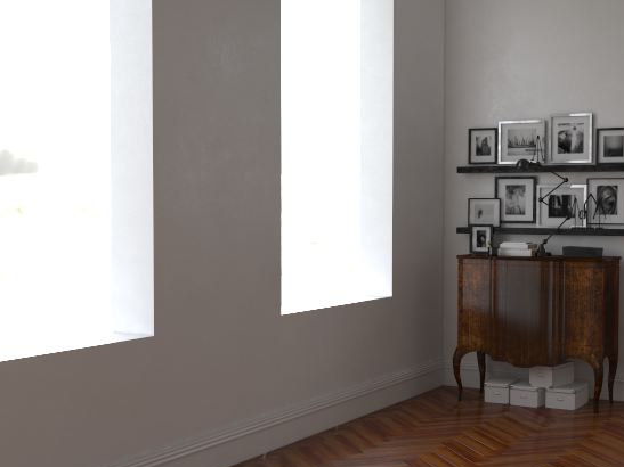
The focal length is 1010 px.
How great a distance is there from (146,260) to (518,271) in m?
3.38

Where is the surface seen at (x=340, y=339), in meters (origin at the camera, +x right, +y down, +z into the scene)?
(0.21, 0.78, 7.40)

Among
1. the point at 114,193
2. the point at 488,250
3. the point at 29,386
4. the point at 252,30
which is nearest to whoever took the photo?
the point at 29,386

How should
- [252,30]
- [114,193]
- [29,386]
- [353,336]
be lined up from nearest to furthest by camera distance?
1. [29,386]
2. [114,193]
3. [252,30]
4. [353,336]

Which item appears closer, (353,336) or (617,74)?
(353,336)

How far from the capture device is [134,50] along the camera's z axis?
223 inches

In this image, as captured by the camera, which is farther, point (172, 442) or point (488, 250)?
point (488, 250)

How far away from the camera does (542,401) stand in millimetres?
7997

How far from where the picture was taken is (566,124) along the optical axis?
27.4ft

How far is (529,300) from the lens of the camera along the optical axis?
25.7 feet

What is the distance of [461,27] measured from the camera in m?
8.85

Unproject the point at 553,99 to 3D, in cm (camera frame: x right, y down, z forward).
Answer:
(204, -113, 842)

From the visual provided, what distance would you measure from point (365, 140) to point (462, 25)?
1.53 m

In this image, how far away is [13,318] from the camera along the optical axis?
61.2 feet

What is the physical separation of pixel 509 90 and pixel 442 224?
4.32ft

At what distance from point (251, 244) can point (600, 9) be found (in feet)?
12.5

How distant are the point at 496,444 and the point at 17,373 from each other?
10.8ft

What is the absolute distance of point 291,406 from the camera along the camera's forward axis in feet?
22.4

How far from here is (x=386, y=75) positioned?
8.11 meters

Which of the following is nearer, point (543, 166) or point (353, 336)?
point (353, 336)

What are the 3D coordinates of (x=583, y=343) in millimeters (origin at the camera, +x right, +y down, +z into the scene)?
(2103, 853, 7680)

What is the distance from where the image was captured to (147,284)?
18.5ft

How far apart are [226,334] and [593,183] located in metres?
3.64
